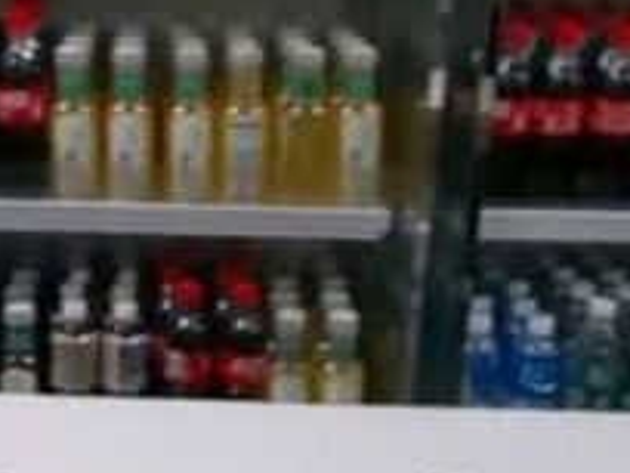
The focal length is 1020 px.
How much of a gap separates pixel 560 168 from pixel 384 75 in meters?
0.263

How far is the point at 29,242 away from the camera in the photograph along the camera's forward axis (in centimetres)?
149.3

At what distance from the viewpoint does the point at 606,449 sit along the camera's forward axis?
1.947 ft

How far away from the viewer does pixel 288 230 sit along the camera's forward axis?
4.247 feet

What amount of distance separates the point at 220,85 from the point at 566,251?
0.635 m

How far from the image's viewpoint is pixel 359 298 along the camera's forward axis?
1472mm

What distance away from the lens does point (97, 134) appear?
1.259 m

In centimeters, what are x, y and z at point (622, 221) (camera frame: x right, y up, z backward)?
(38.1, 1.9, -134.8)

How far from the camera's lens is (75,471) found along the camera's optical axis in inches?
20.38

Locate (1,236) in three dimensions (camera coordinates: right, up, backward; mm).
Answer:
(-472, 0, -1473)

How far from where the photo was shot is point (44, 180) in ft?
4.173

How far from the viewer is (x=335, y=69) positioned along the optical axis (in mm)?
1322

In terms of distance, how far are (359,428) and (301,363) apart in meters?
0.787

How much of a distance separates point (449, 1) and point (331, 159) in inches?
10.03

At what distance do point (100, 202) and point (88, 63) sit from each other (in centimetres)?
17.4

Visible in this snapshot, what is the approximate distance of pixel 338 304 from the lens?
1.411m

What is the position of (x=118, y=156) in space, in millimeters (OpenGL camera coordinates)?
(-251, 102, -1268)
